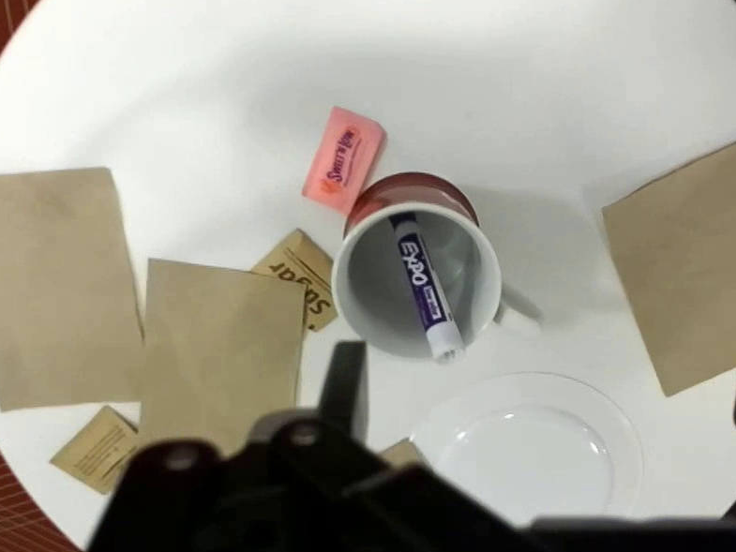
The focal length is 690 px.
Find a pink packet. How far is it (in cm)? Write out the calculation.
Position in the image: (352, 140)
Edges: (325, 204), (361, 115)
Size in the image = √((361 − 325)² + (204 − 115)²) = 96 px
True size ≈ 6.0 cm
Depth = focal length × true size ÷ size in the image = 690 × 6.0 ÷ 96 = 43.1 cm
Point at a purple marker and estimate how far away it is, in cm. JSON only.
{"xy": [443, 334], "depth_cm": 37.8}
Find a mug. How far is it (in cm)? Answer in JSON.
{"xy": [372, 294], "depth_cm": 42.9}
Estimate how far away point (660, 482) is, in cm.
53.1
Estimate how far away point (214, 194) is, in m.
0.442
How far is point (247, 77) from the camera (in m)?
0.417
